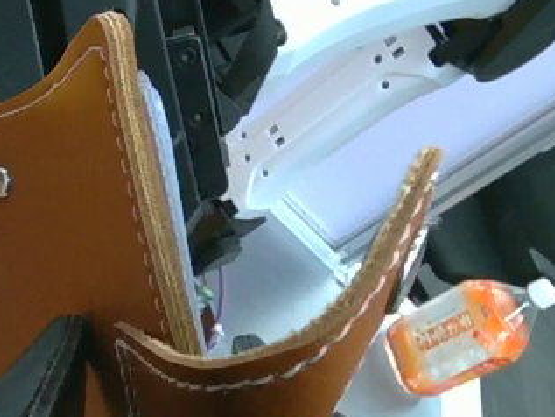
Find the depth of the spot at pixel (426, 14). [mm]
About 426 mm
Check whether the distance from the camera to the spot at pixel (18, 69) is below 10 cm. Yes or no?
No
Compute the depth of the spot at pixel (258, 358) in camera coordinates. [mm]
About 86 mm
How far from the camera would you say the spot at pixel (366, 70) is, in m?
About 0.532 m
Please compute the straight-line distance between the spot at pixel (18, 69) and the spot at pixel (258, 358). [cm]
About 12.2 cm
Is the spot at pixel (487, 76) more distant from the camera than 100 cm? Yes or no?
No
